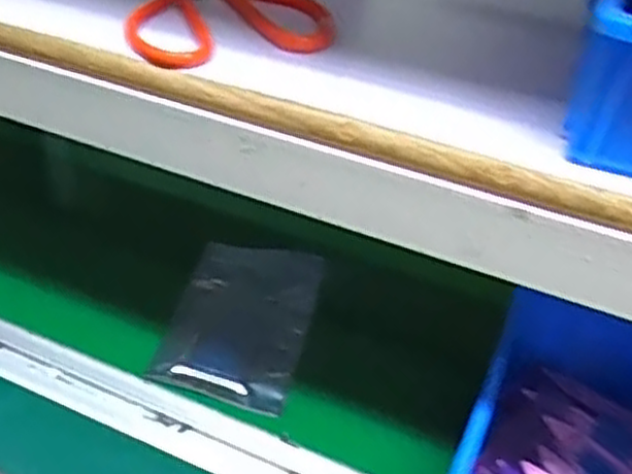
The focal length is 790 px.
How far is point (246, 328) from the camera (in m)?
0.550
